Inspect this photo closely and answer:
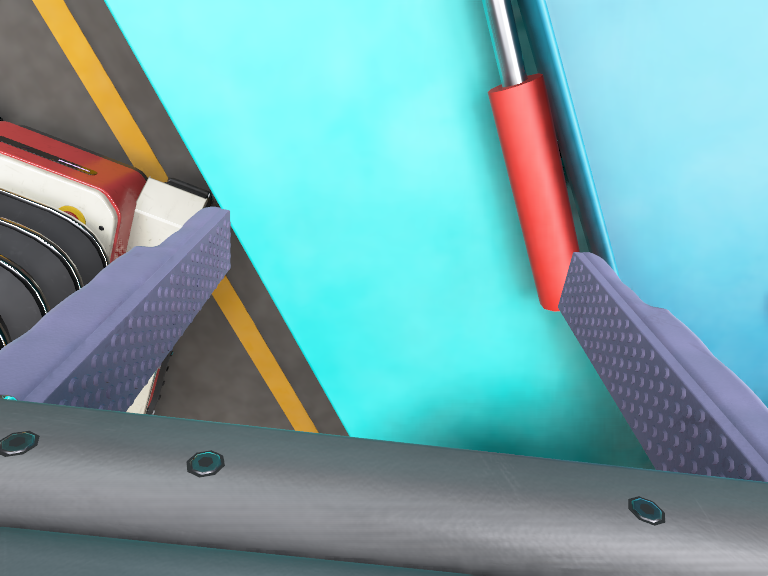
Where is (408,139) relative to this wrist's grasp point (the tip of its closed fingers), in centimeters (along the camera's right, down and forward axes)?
(0.5, -5.4, 2.8)

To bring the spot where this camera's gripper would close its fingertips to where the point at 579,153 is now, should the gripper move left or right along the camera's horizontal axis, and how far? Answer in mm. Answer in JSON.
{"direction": "right", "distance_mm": 67}

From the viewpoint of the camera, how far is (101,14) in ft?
3.087

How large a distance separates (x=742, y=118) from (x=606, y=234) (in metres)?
0.079

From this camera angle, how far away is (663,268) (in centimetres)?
25.5

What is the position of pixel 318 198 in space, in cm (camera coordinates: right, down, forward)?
(-3.0, -4.1, 24.8)

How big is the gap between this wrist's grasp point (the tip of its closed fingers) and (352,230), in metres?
0.053

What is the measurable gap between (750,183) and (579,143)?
0.314 ft

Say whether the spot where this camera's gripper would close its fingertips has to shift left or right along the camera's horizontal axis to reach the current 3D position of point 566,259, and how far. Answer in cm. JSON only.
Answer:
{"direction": "right", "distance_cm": 7.3}

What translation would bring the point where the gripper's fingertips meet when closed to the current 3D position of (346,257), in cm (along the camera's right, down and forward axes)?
(-2.4, -0.4, 5.2)

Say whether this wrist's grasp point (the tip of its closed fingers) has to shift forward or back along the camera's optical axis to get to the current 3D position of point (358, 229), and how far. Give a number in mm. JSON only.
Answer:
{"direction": "forward", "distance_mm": 46}

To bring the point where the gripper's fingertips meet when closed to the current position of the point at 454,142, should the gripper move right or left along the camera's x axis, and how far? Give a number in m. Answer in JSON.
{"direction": "right", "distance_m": 0.025}

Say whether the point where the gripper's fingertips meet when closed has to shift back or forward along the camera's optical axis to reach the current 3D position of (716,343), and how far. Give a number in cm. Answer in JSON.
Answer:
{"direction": "forward", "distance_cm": 6.4}

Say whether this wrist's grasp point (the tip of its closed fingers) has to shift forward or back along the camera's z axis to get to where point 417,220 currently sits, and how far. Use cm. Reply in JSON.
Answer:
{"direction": "forward", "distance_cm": 4.3}

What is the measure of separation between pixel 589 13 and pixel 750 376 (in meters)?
0.199

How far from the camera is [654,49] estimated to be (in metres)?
0.216

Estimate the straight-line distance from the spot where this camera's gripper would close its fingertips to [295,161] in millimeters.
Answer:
72

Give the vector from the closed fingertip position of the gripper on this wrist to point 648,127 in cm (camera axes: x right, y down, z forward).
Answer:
(10.5, -5.7, 2.1)

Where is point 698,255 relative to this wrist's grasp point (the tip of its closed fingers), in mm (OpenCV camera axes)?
(140, -4, 44)

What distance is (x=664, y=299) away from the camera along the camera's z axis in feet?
0.859
